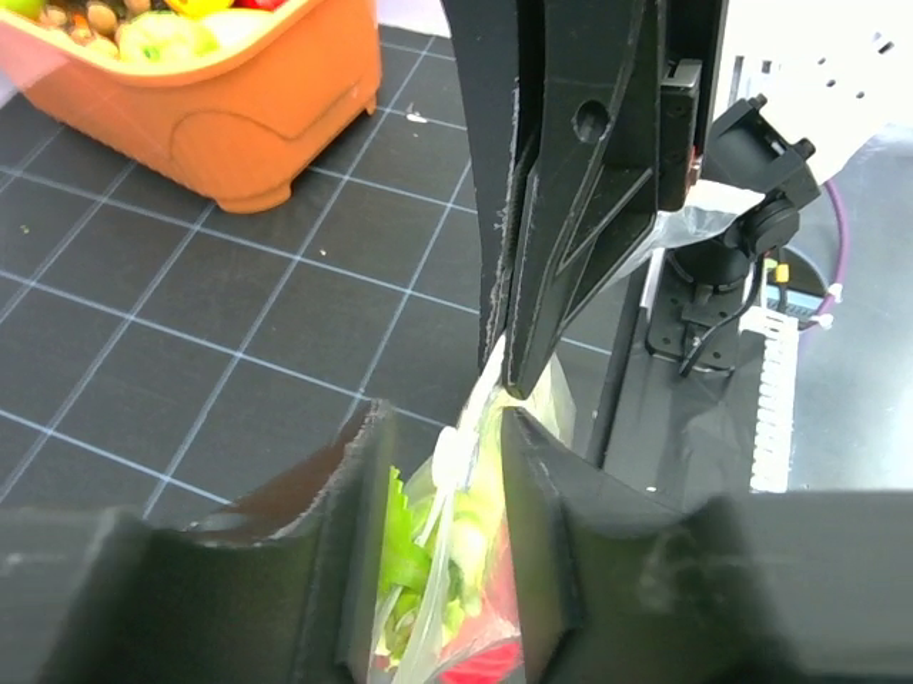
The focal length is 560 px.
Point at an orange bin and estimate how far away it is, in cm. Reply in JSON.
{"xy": [230, 124], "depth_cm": 42.8}
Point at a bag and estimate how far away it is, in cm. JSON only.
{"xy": [445, 619], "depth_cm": 15.2}
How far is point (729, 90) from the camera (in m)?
0.601
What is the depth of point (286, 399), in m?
0.437
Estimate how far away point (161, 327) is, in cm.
47.0
